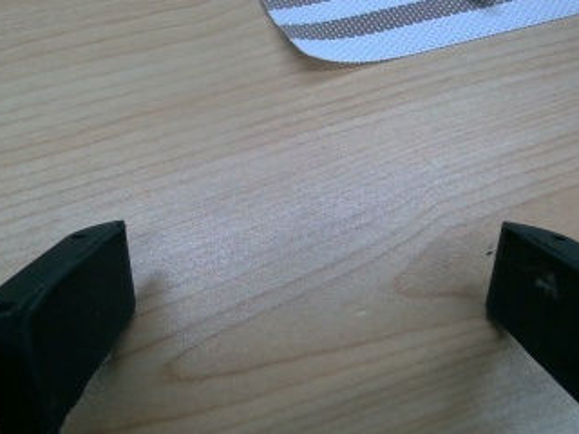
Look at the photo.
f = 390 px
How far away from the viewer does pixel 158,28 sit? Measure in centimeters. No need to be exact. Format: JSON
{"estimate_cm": 14}

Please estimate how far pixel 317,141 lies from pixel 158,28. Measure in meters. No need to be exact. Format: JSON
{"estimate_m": 0.08}

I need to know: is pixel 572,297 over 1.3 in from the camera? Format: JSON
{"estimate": true}

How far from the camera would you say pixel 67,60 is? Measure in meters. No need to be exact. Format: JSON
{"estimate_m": 0.13}

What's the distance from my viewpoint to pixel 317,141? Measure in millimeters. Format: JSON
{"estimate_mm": 123}

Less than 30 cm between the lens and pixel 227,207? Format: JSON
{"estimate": true}

